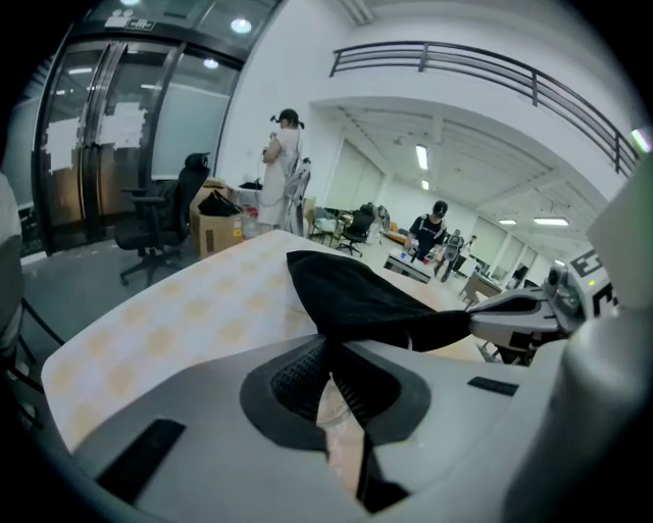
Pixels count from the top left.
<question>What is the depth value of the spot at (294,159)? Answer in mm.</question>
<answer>Roughly 1356 millimeters.</answer>
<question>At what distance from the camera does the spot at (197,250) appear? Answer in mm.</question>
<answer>Roughly 1360 millimeters.</answer>
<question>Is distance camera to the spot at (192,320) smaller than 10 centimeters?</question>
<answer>Nope.</answer>
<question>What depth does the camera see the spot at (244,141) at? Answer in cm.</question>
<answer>Roughly 163.0 centimeters.</answer>
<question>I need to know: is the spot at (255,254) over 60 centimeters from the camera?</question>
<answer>Nope.</answer>
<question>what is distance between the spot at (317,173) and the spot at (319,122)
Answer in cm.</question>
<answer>Roughly 99.7 centimeters.</answer>
